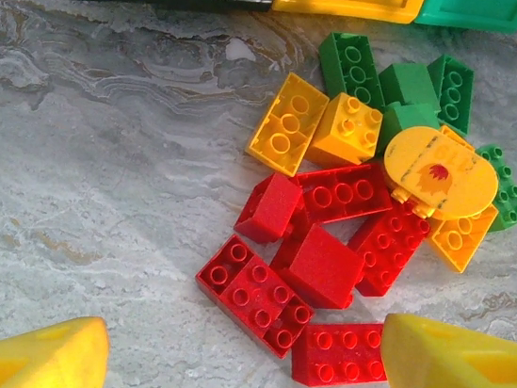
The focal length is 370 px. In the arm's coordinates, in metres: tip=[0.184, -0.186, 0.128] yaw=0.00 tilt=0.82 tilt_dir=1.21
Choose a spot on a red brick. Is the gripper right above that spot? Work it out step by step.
Red brick: pixel (254, 294)
Going straight down, the gripper lands at: (167, 323)
Error right in the image ~ 0.042 m
Error up in the image ~ 0.016 m
Image right, in the arm's axes = (cos(yaw), sin(yaw)) = (cos(0.00), sin(0.00)) = (1.000, 0.000)
Image up, in the arm's axes = (-sin(yaw), cos(yaw)) = (0.000, 1.000)
Move = error right * image right + error up * image up = 0.042 * (1.000, 0.000) + 0.016 * (0.000, 1.000) = (0.042, 0.016) m
Target = tip + move = (0.184, -0.186) + (0.042, 0.016) = (0.226, -0.170) m
Length of the move = sqrt(0.042**2 + 0.016**2) = 0.045 m
Lined up (within 0.02 m)? 0.045 >= 0.02, so no
